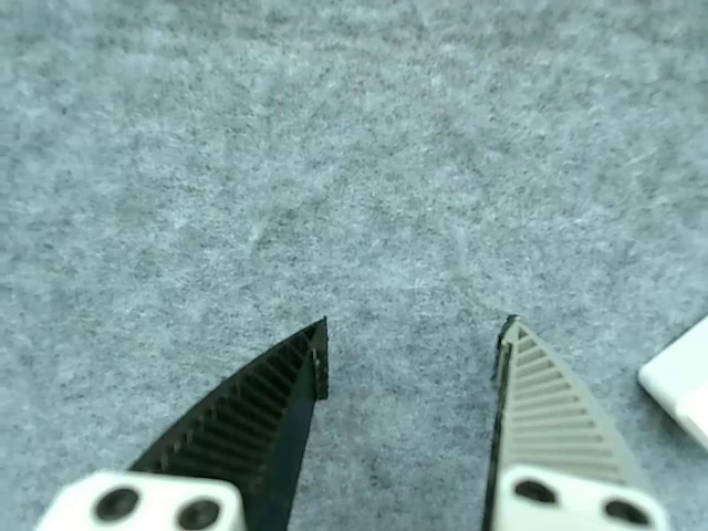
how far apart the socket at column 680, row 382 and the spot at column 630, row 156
58 millimeters
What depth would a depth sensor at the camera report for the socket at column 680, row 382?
126 millimeters
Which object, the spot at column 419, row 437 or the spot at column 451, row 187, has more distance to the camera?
The spot at column 419, row 437
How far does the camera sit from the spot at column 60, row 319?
136 millimeters
